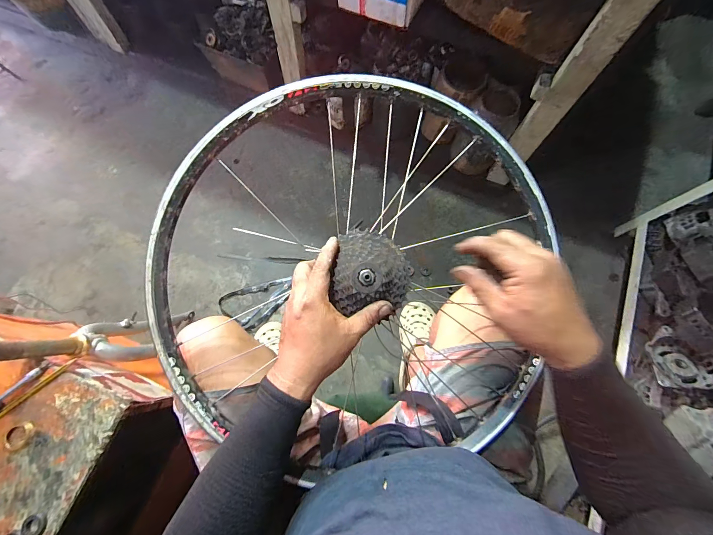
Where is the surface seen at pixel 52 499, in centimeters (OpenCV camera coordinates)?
(-43.8, 33.5, 46.1)

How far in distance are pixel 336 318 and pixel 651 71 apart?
161.1 centimetres

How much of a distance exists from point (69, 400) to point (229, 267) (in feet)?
1.94

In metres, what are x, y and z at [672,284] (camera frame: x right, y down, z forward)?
(0.805, 0.043, 0.816)

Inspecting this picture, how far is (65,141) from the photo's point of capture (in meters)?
1.21

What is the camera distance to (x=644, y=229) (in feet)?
3.17

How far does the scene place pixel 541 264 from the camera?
0.987 ft

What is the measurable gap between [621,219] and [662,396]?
66.1 centimetres

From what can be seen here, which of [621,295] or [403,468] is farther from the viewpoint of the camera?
[621,295]

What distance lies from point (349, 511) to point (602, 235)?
4.233 feet

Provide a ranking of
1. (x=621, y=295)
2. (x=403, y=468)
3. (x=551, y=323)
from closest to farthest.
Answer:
1. (x=551, y=323)
2. (x=403, y=468)
3. (x=621, y=295)

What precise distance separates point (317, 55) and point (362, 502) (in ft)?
4.09

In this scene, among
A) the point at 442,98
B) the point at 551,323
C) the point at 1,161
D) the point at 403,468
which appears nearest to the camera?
the point at 551,323

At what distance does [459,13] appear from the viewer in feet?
2.37

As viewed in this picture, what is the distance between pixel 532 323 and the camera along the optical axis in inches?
11.91

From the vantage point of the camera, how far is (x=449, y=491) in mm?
326

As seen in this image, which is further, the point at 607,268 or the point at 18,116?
the point at 18,116

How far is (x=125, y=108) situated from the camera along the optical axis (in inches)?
48.32

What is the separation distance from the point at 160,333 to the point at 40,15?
1.54 metres

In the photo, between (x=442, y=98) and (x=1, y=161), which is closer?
(x=442, y=98)

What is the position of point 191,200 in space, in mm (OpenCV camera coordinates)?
(-554, -227, 1076)

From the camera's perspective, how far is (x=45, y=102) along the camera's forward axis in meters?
1.24

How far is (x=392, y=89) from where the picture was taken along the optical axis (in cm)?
45.6
